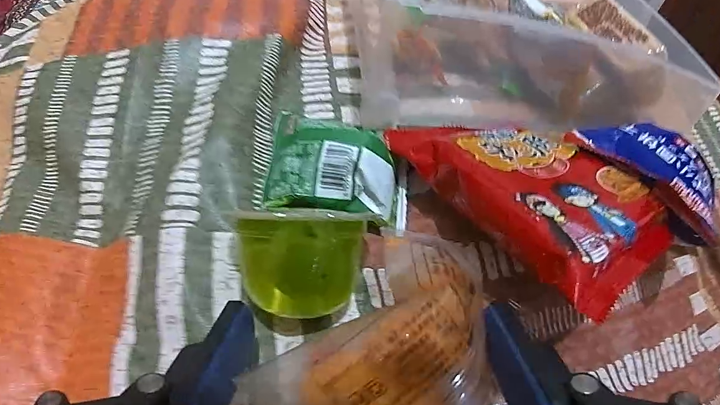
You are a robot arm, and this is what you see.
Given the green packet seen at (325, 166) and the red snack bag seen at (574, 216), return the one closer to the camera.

The red snack bag

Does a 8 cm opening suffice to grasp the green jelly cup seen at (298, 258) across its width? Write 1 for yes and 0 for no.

1

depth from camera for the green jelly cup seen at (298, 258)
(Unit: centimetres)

12.6 cm

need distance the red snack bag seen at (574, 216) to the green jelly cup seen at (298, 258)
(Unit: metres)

0.096 m

